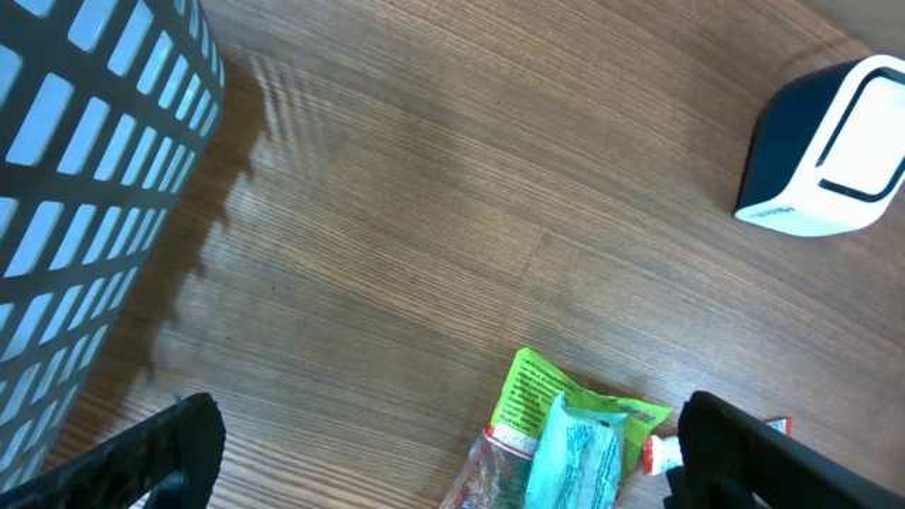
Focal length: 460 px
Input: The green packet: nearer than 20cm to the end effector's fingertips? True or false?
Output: False.
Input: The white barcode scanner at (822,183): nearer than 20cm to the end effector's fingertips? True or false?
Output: False.
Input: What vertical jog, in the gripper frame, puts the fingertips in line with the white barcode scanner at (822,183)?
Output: Down by 2.4cm.
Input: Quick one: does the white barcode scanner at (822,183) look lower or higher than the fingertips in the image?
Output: Higher.
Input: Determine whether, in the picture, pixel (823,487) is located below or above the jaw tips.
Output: Below.
